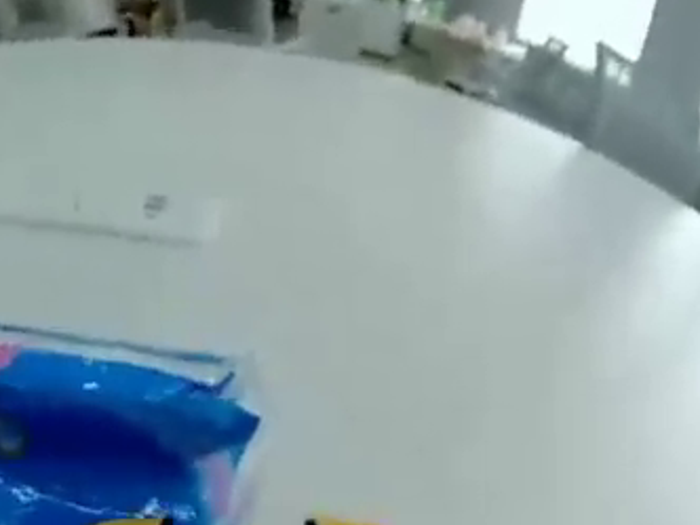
Q: What's the length of the vector from the point at 576,270 to the point at 490,5? (in mm)
A: 4472 millimeters
Q: What's the length of the vector from the point at 526,209 to the point at 534,138? (in mm)
A: 357 millimeters
Q: What's the length of the vector from the point at 549,176 to the point at 310,249? (in mm)
A: 418 millimeters
Q: Tell me the distance from the viewpoint to the point at 45,123. (in mm)
A: 330 millimeters
Q: Looking at this photo, what's the depth of the point at 534,138? (in mm)
A: 702 millimeters
Q: Is the gap between the camera and the point at 310,249 smaller than 500 millimeters? Answer yes or no.
A: yes
Q: Work out whether the point at 576,270 or the point at 549,176 is the more distant one.
A: the point at 549,176
Q: What depth does the camera see the point at 490,5 at? (in mm)
A: 3783 millimeters
